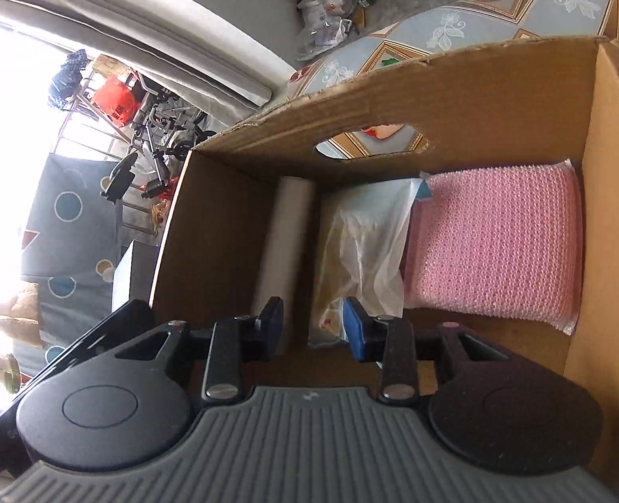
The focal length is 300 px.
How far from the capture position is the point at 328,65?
35.9 cm

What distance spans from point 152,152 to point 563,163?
1.616 metres

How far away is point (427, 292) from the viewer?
17.0 cm

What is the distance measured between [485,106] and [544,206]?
0.065m

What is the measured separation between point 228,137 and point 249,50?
1.224 metres

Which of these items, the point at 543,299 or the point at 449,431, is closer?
the point at 449,431

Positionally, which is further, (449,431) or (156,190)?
(156,190)

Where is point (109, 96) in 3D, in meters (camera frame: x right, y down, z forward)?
(-1.249, -0.943, 1.374)

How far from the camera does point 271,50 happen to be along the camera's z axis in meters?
1.103

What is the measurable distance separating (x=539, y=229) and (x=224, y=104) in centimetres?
153.0

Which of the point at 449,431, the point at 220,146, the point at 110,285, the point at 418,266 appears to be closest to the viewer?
the point at 449,431

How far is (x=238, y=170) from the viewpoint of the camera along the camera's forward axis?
9.99 inches

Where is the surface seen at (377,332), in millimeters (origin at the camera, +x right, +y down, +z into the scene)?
(23, 27, 96)

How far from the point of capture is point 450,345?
76 millimetres

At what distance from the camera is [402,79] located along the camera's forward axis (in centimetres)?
12.3

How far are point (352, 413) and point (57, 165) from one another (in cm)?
241.0

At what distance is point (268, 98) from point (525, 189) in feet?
4.718

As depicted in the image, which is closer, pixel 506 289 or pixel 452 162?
pixel 506 289

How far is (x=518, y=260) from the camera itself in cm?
13.5

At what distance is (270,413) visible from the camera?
0.054 metres

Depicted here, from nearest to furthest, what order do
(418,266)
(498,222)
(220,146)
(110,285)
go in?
(498,222)
(418,266)
(220,146)
(110,285)

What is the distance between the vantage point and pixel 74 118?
5.131 ft

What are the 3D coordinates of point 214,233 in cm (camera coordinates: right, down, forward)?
(-8.0, -1.5, 24.6)
